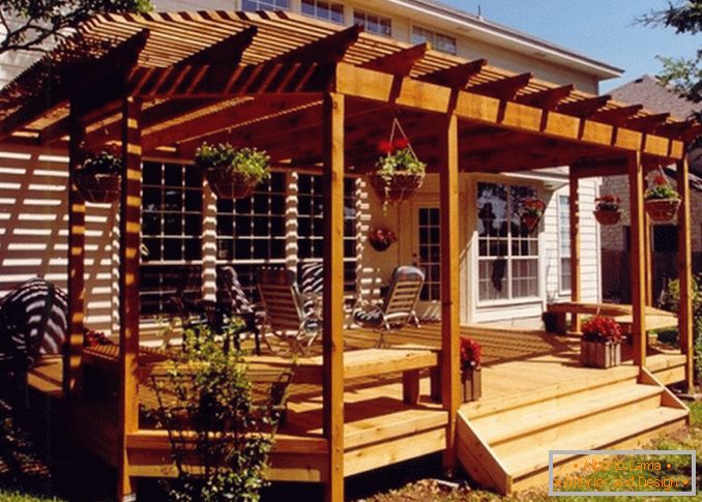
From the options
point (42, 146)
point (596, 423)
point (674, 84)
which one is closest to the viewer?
point (596, 423)

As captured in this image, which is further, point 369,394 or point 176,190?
point 176,190

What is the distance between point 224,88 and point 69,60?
183cm

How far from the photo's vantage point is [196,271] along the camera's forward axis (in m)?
9.15

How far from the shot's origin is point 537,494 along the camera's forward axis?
5105 millimetres

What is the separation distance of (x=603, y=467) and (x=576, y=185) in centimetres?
608

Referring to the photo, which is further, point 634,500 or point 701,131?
point 701,131

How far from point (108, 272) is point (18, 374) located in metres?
2.31

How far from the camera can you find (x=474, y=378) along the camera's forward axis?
222 inches

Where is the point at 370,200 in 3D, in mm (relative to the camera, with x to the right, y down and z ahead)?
(338, -895, 11508)

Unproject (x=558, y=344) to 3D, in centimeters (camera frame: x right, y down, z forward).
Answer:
(302, 136, 949)

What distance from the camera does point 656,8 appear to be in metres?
14.6

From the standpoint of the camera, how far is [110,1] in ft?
21.7

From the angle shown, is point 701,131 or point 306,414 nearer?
point 306,414

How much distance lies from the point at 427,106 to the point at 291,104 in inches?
55.3

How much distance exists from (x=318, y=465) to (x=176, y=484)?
122cm

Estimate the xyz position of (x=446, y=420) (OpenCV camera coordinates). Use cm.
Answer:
(77, 137, 528)

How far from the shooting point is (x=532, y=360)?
8.00 meters

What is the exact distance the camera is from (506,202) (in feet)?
42.2

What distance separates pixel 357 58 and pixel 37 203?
16.6 feet

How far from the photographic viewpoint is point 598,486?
5398 mm

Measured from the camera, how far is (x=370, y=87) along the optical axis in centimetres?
487

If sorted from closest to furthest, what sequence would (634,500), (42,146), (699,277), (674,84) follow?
(634,500) < (42,146) < (699,277) < (674,84)
